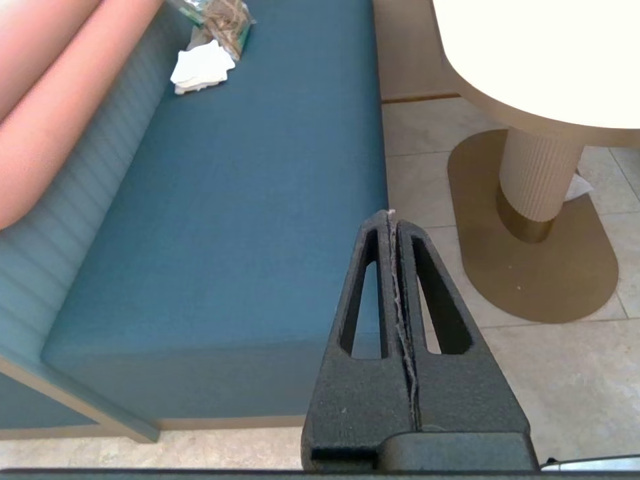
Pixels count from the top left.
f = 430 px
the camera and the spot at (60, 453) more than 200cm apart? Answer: no
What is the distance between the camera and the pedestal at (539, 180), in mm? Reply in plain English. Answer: Seen from the camera, the pedestal at (539, 180) lies at a depth of 1013mm.
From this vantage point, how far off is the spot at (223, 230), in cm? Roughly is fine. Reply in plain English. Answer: The spot at (223, 230) sits 70cm from the camera.
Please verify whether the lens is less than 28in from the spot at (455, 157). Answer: no
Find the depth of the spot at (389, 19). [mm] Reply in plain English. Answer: The spot at (389, 19) appears at a camera distance of 1405mm.
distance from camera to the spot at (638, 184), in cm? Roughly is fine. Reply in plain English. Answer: The z-distance from the camera to the spot at (638, 184) is 123cm.
